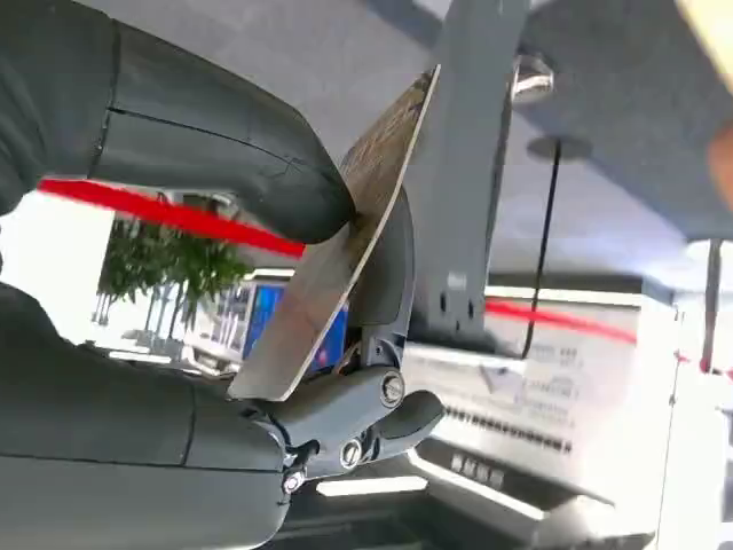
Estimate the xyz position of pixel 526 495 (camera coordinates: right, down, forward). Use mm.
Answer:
(1714, 2380, 5398)

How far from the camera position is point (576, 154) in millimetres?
2570

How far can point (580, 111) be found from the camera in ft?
7.04

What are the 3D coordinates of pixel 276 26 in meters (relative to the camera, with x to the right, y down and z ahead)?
(-0.337, -0.925, 1.828)

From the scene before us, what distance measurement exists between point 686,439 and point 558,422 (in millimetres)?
1209

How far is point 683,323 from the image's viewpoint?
211.50 inches

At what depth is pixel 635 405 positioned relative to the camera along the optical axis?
198.07 inches

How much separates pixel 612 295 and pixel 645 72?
3979mm

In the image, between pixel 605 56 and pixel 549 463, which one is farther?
pixel 549 463

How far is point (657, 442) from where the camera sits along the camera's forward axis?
517.1 centimetres

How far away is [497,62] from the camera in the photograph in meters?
1.40

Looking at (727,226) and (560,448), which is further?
(560,448)

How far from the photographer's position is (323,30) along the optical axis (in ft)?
5.92

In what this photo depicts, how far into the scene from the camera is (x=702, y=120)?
6.810 ft

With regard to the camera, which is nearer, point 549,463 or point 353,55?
point 353,55

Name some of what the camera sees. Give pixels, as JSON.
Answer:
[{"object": "card", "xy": [340, 246]}]

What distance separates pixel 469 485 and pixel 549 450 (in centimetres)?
101.0

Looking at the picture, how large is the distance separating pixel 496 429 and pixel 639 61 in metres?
4.66
